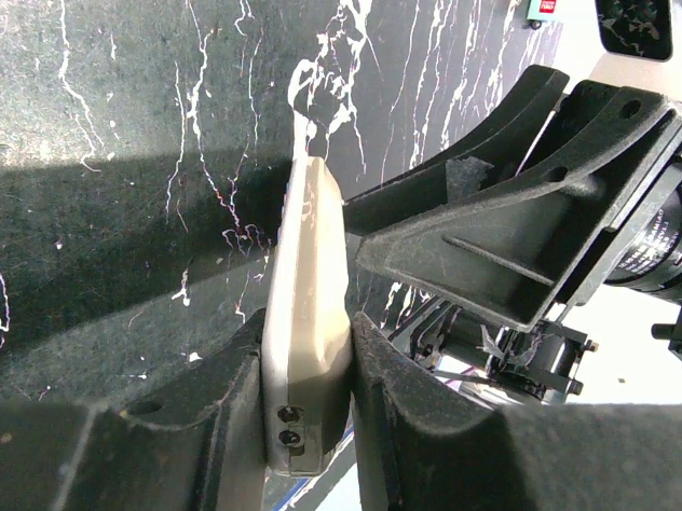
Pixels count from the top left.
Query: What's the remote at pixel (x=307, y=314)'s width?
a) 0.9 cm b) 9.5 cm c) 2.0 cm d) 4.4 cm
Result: c
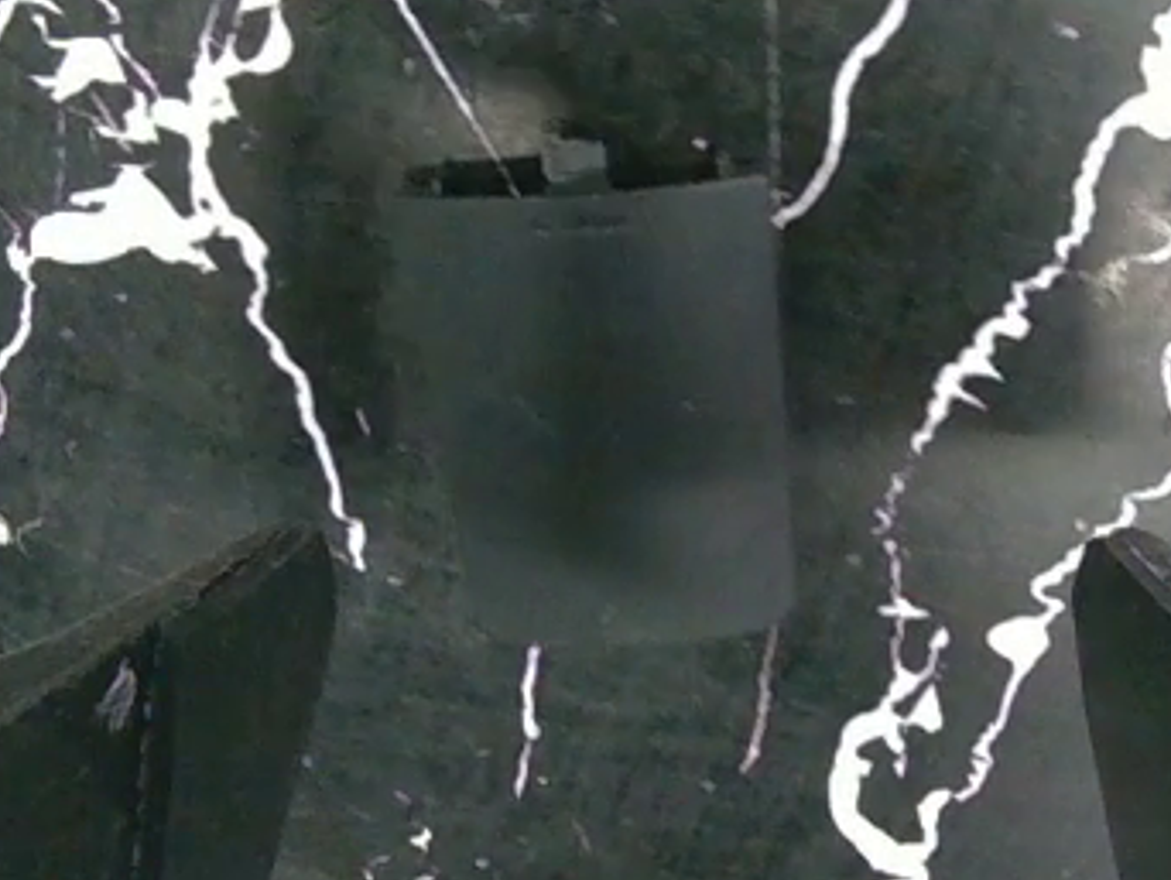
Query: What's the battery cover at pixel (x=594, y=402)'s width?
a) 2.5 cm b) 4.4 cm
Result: b
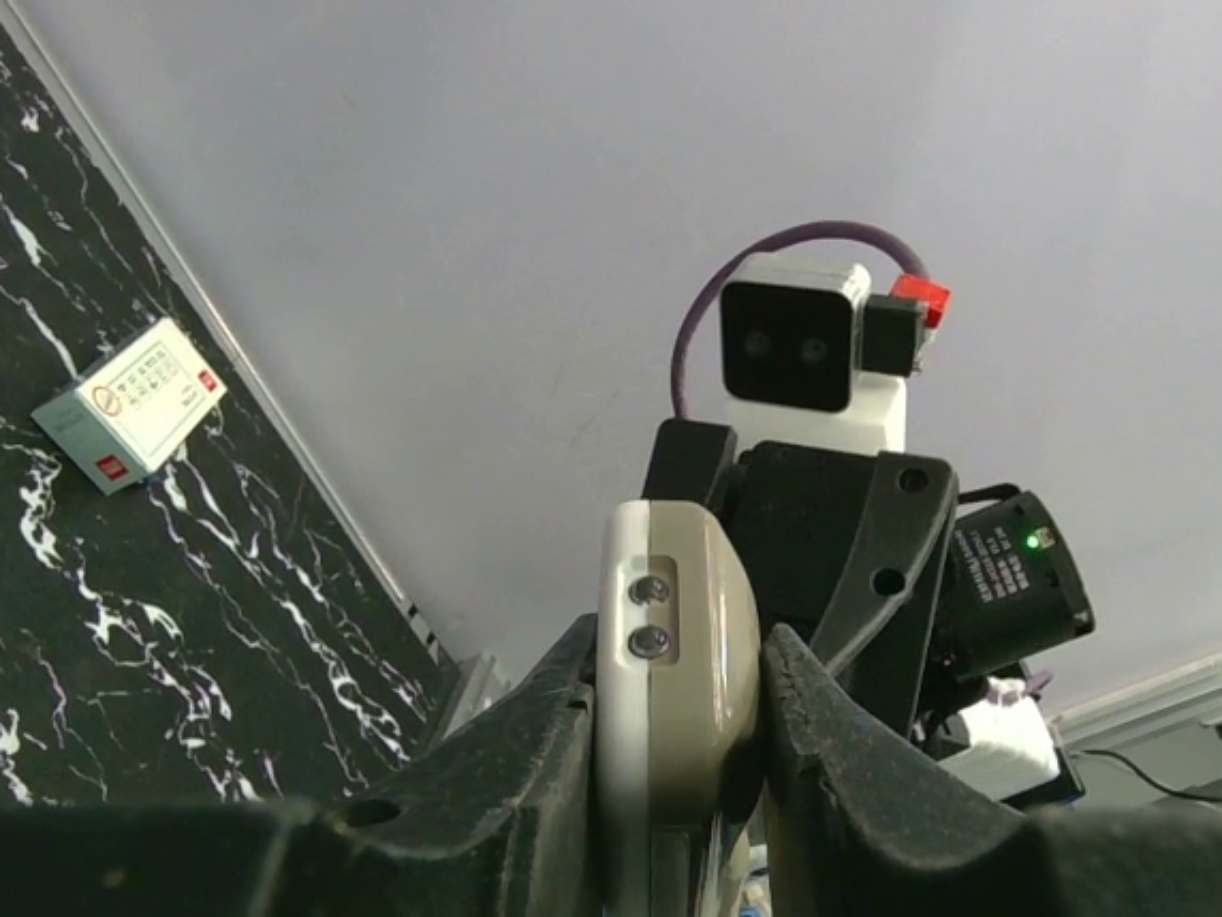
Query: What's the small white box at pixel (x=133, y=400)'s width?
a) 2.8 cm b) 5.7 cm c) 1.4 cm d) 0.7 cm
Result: b
